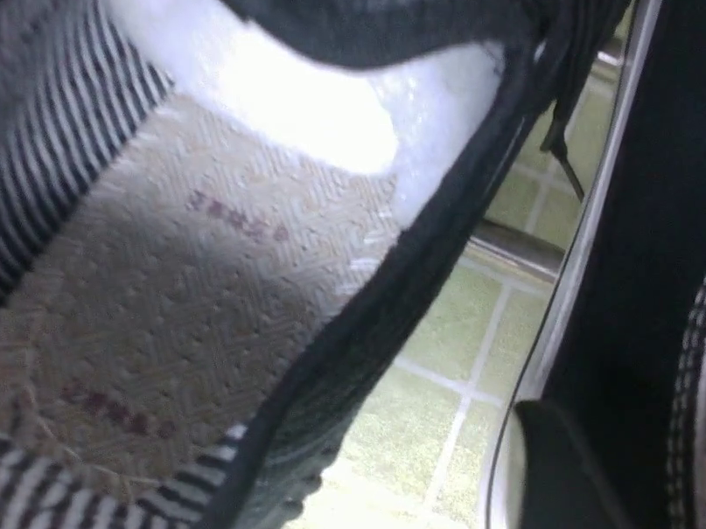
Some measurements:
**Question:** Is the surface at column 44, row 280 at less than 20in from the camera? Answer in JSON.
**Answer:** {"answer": true}

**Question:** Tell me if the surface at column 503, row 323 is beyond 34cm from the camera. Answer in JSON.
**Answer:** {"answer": false}

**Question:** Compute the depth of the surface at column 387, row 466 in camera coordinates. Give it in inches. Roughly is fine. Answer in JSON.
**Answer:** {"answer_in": 9}

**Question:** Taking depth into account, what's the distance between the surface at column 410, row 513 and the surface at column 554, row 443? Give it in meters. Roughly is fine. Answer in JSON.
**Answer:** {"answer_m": 0.15}

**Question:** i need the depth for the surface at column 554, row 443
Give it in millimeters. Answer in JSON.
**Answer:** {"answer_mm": 99}

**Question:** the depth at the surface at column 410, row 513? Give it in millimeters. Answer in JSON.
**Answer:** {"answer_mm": 237}

